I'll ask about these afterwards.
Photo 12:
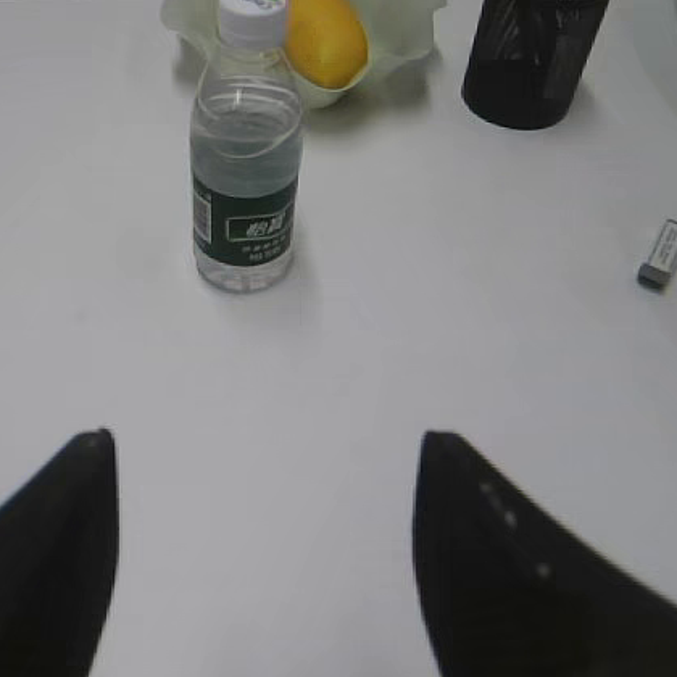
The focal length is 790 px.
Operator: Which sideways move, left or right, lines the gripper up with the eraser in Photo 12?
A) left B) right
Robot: B
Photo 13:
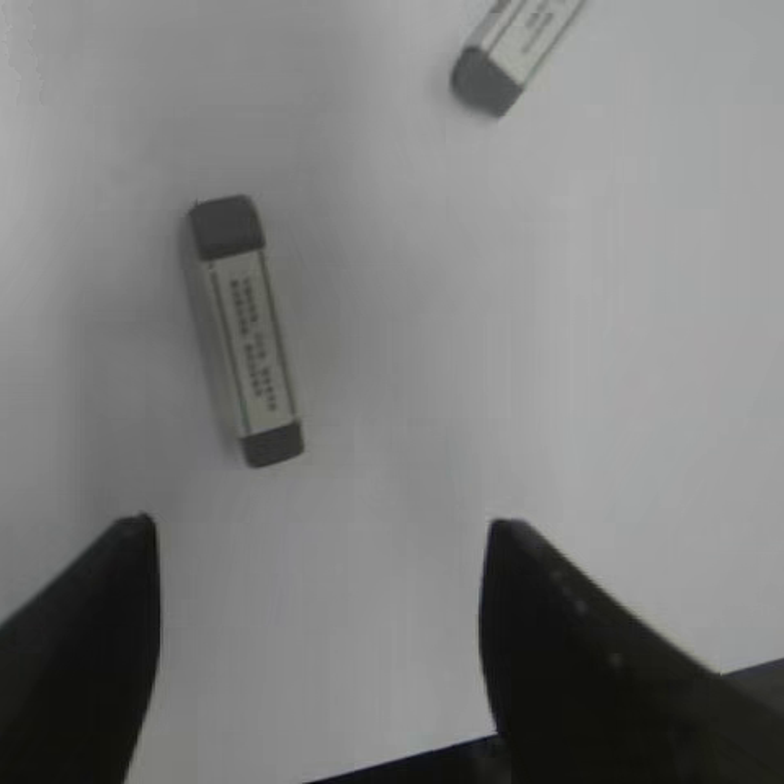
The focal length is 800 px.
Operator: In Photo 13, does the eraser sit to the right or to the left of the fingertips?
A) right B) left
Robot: B
